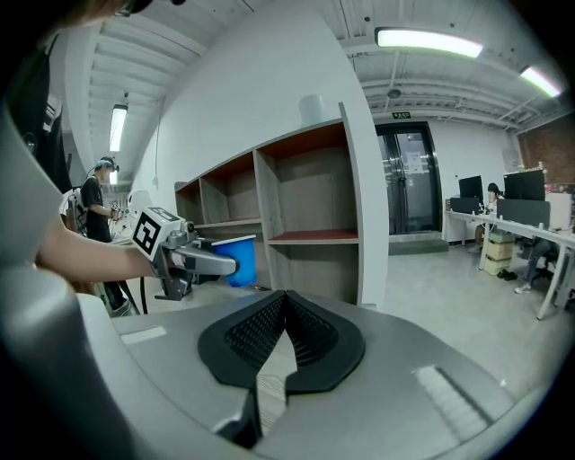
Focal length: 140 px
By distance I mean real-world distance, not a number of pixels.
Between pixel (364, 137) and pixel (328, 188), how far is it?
0.20 metres
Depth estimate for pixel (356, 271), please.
0.41 metres
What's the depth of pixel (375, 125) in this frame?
2.25 metres
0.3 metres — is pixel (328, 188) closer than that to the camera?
Nope
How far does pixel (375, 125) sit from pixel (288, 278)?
3.57 metres
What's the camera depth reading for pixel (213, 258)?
0.18 metres
